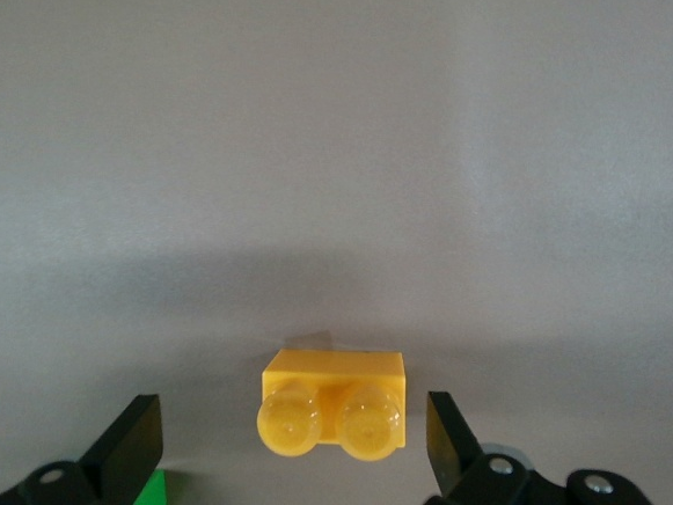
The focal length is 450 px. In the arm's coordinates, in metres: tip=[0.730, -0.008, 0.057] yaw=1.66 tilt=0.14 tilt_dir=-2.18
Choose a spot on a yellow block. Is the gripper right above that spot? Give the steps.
Yellow block: pixel (342, 397)
Spot straight below the gripper: (308, 375)
Gap right in the picture: about 0.015 m
Gap up in the picture: about -0.007 m
Picture right, in the arm's axes = (cos(yaw), sin(yaw)) = (cos(1.66), sin(1.66)) = (-0.089, 0.996)
Picture up, in the arm's axes = (-sin(yaw), cos(yaw)) = (-0.996, -0.089)
Move = gap right * picture right + gap up * picture up = 0.015 * (-0.089, 0.996) + (-0.007) * (-0.996, -0.089) = (0.006, 0.016) m
Target = tip + move = (0.730, -0.008) + (0.006, 0.016) = (0.736, 0.008) m
Distance to move = sqrt(0.006^2 + 0.016^2) = 0.017 m
Lined up (within 0.02 m)? 0.017 < 0.02, so yes
